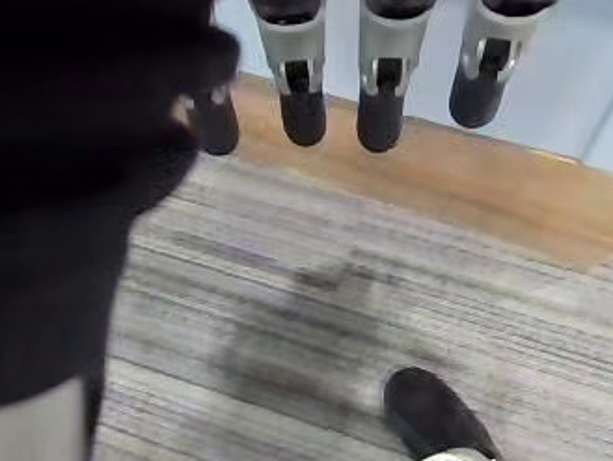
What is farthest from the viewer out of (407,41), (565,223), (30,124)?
(565,223)

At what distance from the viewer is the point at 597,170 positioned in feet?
1.462

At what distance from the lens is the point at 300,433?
544 mm

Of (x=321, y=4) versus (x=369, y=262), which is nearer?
(x=321, y=4)

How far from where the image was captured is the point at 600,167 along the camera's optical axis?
0.440m

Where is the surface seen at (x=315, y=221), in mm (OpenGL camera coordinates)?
(9, 10, -611)

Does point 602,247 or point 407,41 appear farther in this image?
point 602,247

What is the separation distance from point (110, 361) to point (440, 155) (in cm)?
36.4

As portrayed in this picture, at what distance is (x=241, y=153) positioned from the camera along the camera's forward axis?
0.634 metres

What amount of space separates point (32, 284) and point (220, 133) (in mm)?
147

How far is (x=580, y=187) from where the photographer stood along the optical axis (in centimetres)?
47.6

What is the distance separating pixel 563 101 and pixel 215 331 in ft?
1.212

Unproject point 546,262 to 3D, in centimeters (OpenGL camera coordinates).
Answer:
(23.9, -3.1, -59.0)

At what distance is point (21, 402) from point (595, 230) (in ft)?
1.762

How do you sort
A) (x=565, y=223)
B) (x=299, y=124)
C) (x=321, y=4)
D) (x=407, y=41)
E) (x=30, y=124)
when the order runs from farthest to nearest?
(x=565, y=223), (x=299, y=124), (x=407, y=41), (x=321, y=4), (x=30, y=124)

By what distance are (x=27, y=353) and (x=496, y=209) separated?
52.8 centimetres

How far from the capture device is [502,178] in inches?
19.67

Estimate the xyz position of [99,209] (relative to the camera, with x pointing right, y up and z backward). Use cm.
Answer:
(-2.3, 0.2, -6.6)

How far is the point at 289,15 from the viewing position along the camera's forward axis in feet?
0.450

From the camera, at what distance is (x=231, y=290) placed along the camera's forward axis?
590 mm

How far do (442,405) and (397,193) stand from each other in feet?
0.674

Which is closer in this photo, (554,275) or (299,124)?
(299,124)

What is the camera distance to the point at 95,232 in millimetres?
67
